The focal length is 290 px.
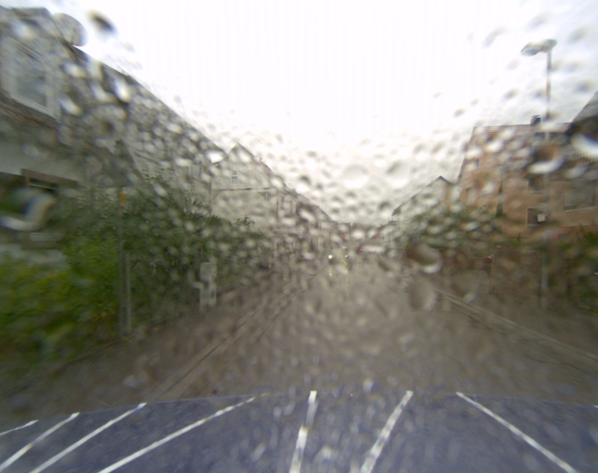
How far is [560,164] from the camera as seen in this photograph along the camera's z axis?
1417 centimetres

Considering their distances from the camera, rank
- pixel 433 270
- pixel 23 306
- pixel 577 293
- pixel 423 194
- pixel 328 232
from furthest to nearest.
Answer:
pixel 328 232
pixel 423 194
pixel 433 270
pixel 577 293
pixel 23 306

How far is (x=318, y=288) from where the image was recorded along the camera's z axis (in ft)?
36.6

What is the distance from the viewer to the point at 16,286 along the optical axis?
3658 mm

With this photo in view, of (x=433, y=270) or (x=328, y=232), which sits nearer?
(x=433, y=270)

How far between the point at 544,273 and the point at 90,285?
30.4 ft

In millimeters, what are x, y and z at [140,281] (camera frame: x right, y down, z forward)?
(-3504, 1003, 6500)

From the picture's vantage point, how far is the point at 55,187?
6.49 m

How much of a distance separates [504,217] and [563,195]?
3498 millimetres

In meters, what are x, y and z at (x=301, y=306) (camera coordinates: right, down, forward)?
(0.09, 1.98, 7.96)

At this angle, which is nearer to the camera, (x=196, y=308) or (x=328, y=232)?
(x=196, y=308)

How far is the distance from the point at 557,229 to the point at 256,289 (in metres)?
18.0

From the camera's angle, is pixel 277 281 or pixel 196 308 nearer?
pixel 196 308

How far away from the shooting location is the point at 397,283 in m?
12.5

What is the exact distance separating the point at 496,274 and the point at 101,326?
10131 mm

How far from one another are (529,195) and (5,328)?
29321 mm

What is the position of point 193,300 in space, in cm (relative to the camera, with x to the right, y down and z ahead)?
(-252, 155, 693)

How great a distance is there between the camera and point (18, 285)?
3470mm

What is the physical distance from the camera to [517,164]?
22.0 metres

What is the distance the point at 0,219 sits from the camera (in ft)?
17.5

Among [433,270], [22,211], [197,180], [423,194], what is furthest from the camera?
[423,194]

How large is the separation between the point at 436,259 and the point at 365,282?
4.77m

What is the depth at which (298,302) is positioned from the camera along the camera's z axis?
855 centimetres
